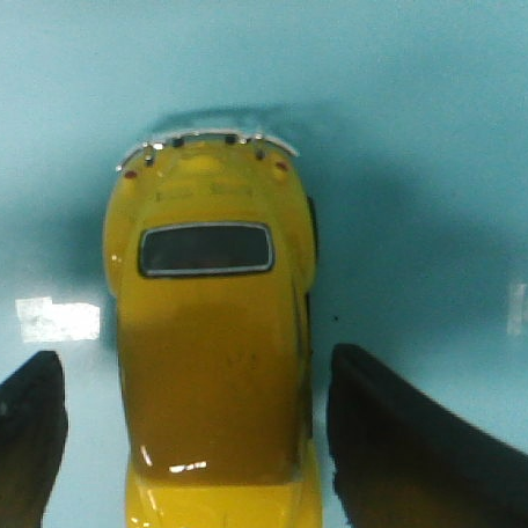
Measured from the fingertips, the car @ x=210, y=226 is 1.6 in away.
